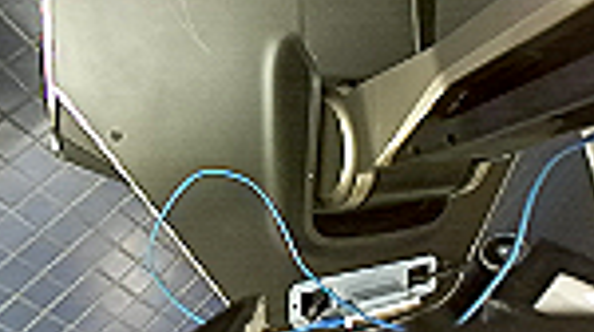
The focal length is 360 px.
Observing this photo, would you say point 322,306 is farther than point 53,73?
Yes

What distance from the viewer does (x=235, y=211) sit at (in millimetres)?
363

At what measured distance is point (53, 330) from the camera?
0.616 meters

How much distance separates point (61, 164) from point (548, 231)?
1.337m

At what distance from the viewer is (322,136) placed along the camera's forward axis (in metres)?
0.351

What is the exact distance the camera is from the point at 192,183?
1.122 feet

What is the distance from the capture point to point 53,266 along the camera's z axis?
59.6 cm

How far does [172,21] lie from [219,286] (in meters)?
0.261

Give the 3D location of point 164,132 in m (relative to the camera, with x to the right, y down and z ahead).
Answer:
(-0.123, -0.031, 0.332)

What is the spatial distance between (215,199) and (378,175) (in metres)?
0.159

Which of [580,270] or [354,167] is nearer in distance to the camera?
[354,167]

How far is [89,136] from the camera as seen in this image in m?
0.315

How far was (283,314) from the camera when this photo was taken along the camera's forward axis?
402 millimetres

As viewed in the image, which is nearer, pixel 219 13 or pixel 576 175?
pixel 219 13

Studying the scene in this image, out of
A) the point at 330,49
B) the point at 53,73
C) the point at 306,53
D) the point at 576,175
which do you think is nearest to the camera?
the point at 53,73

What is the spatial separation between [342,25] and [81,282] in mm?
600

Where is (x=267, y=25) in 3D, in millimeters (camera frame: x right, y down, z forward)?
(-30, -142, 360)

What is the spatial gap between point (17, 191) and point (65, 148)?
0.284 m

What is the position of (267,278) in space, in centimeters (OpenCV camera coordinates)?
(-3.2, 12.4, 38.7)

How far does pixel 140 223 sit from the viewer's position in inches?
25.27

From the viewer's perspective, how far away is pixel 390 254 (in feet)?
1.483

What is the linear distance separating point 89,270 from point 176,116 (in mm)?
443

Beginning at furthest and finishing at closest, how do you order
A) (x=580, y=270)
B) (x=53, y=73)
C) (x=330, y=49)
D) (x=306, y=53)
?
(x=580, y=270) > (x=330, y=49) > (x=306, y=53) > (x=53, y=73)
